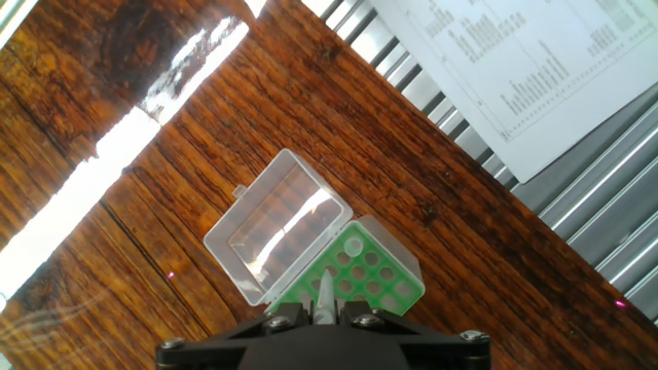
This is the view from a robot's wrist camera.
How far does the spot at <608, 182> sit from the spot at <402, 180>?
1: 0.055 metres 2: 0.108 metres 3: 0.211 metres 4: 0.411 metres
Answer: 3: 0.211 metres
From the spot at <64, 171>, how far is the spot at <459, 296>?
1: 0.513 metres 2: 0.979 metres
Answer: 1: 0.513 metres
Is the spot at <61, 232> nearer the camera than the spot at <459, 296>, or is it the reverse?
1: the spot at <61, 232> 2: the spot at <459, 296>
Answer: 2: the spot at <459, 296>
Of the two, the spot at <64, 171> and the spot at <608, 182>, which is closest to the camera?
1: the spot at <64, 171> 2: the spot at <608, 182>
Answer: 2: the spot at <608, 182>
What distance is the spot at <402, 180> from the camera at?
1: 0.193 metres 2: 0.522 metres 3: 0.318 metres
Answer: 2: 0.522 metres
What's the distance from my viewpoint to the spot at <147, 42>?
1: 0.576 metres 2: 0.286 metres 3: 0.070 metres 4: 0.142 metres
Answer: 1: 0.576 metres
Distance of the spot at <158, 102> from the lens?
1: 0.575 metres 2: 0.288 metres
Answer: 1: 0.575 metres
